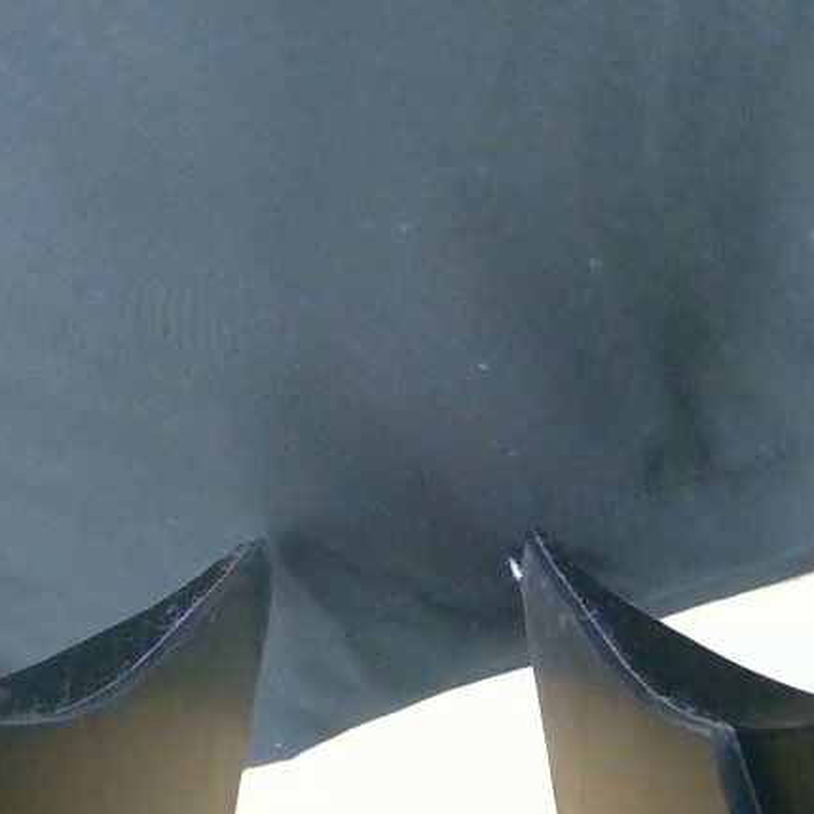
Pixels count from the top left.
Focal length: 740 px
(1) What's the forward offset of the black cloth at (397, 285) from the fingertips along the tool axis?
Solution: 3.2 centimeters
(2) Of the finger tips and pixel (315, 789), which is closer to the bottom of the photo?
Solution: Pixel (315, 789)
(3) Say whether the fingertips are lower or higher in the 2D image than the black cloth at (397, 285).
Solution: Lower
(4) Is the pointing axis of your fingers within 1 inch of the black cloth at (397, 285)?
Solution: No
